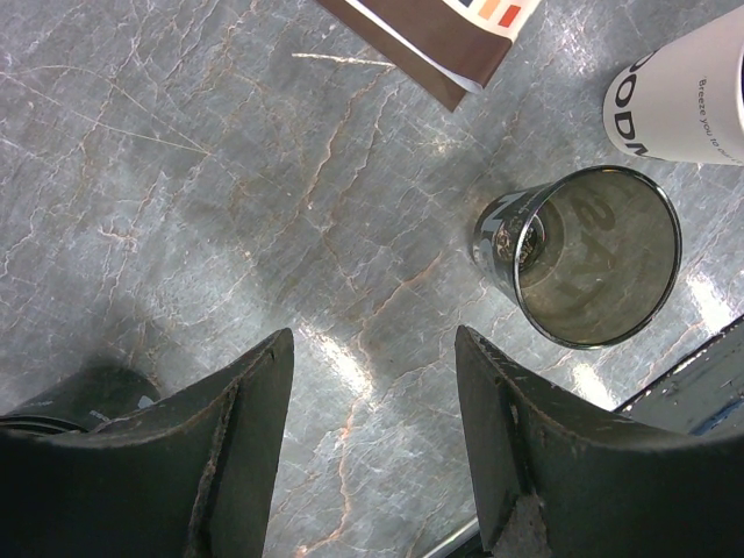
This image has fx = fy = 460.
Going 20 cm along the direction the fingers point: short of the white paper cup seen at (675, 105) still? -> No
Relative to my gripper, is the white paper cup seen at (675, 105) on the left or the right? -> Right
